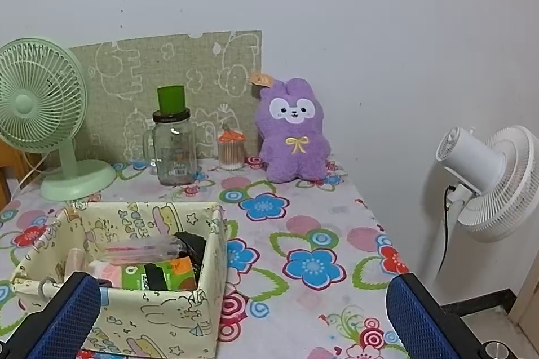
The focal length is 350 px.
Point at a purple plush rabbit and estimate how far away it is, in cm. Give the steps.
Location: (290, 115)
Edges: (261, 135), (321, 127)
Size in the image = sqrt((321 - 261)^2 + (135 - 127)^2) = 61 px
True size: about 11.9 cm
Distance from the camera = focal length * true size / size in the image = 350 * 11.9 / 61 = 68.3 cm
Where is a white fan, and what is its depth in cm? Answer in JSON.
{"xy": [503, 173], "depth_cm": 60.7}
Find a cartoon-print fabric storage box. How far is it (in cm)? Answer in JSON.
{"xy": [175, 326], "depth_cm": 27.8}
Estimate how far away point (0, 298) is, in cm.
36.8
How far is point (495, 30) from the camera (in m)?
0.679
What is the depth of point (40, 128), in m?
0.532
